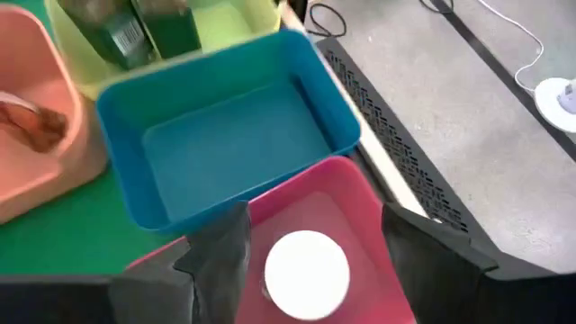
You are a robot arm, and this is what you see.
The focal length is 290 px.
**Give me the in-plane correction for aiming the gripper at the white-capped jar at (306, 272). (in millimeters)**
Left by 3 millimetres, then down by 59 millimetres.

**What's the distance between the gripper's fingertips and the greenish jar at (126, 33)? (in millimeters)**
266 millimetres.

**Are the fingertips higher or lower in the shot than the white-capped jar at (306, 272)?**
Higher.

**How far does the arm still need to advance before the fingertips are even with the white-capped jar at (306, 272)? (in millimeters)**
35 millimetres.

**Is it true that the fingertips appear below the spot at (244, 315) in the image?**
No.

